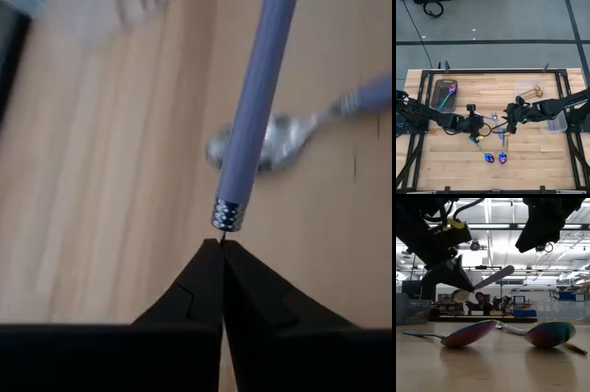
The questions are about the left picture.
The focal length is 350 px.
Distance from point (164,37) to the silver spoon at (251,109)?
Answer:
Approximately 21.8 centimetres
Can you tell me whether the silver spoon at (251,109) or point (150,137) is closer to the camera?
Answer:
The silver spoon at (251,109)
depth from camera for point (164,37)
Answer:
Approximately 28.1 centimetres
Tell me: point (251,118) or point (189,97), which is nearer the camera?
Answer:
Point (251,118)
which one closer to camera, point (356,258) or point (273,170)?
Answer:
Point (356,258)
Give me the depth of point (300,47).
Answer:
Approximately 20.7 centimetres
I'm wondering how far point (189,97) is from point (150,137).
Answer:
Approximately 3.9 centimetres
